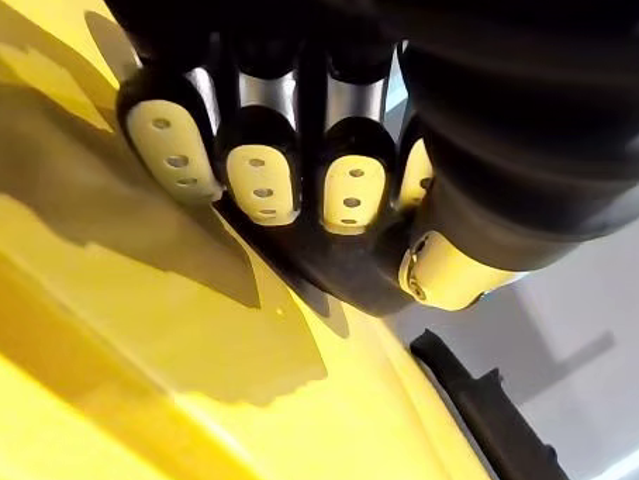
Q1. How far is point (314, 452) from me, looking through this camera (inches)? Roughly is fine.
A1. 3 inches

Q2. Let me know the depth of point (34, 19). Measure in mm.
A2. 134 millimeters

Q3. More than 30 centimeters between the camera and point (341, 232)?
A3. nope

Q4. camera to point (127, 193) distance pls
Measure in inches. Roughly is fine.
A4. 4 inches

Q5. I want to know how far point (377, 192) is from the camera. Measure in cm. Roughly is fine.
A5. 11 centimeters

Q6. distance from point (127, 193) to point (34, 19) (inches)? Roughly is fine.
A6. 3 inches

